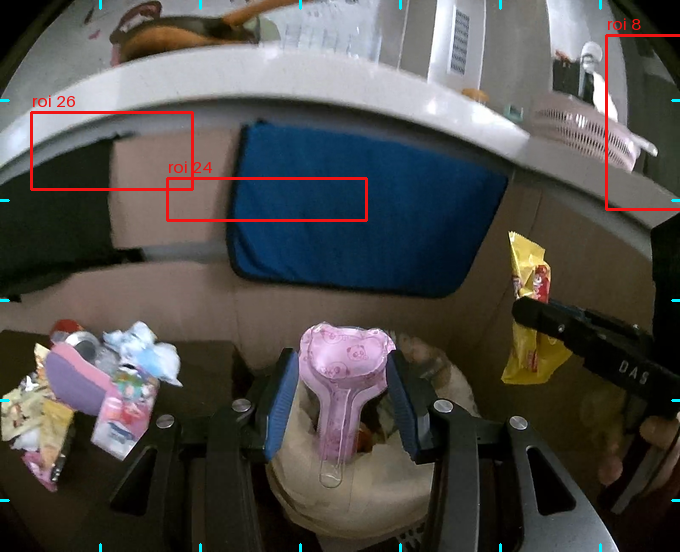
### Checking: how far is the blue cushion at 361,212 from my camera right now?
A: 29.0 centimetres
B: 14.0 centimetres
A: 29.0 centimetres

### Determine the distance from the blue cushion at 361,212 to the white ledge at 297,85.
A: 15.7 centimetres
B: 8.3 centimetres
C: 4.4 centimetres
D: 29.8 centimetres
A: 15.7 centimetres

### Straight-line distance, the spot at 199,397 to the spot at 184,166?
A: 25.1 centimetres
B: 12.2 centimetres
A: 25.1 centimetres

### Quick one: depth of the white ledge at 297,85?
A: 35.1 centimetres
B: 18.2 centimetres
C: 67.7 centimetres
B: 18.2 centimetres

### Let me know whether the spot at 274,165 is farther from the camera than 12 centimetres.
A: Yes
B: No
A: Yes

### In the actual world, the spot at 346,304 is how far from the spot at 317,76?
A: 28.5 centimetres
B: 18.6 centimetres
A: 28.5 centimetres

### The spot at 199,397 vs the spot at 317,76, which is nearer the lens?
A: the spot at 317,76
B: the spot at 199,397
A: the spot at 317,76

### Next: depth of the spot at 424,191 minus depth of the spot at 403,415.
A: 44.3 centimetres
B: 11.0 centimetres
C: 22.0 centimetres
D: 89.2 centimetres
C: 22.0 centimetres

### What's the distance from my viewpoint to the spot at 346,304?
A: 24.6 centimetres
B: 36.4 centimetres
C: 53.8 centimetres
B: 36.4 centimetres

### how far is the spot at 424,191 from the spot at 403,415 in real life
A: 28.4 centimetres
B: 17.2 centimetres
A: 28.4 centimetres

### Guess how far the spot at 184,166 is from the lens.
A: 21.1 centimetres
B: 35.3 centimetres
A: 21.1 centimetres

